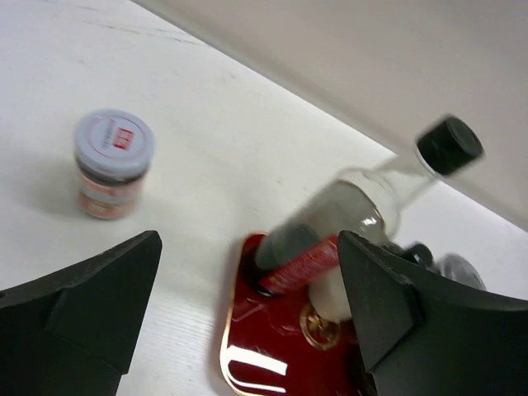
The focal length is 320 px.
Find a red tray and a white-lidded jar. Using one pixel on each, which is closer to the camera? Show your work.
Red tray: at (281, 350), depth: about 33.4 cm
White-lidded jar: at (114, 142), depth: about 25.9 cm
Depths: 25.9 < 33.4
Closer: white-lidded jar
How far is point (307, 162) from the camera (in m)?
0.50
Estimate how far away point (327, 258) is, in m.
0.26
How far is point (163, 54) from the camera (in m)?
0.48
